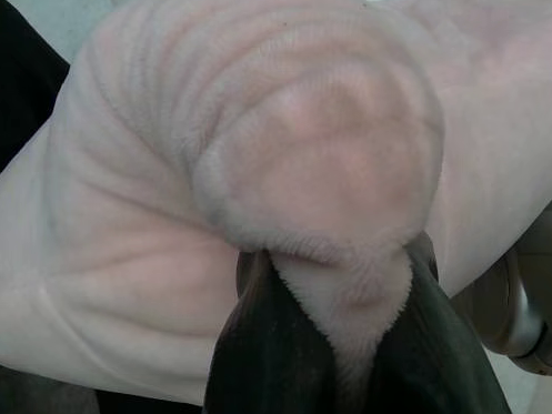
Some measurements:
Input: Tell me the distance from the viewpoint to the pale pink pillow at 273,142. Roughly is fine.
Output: around 6 cm
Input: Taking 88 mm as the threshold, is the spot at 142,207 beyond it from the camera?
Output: yes
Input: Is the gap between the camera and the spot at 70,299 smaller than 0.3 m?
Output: yes
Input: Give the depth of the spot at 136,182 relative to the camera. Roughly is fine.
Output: around 12 cm
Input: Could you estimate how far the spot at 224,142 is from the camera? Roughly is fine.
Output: around 7 cm
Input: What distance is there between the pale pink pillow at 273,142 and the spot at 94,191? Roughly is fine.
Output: around 8 cm
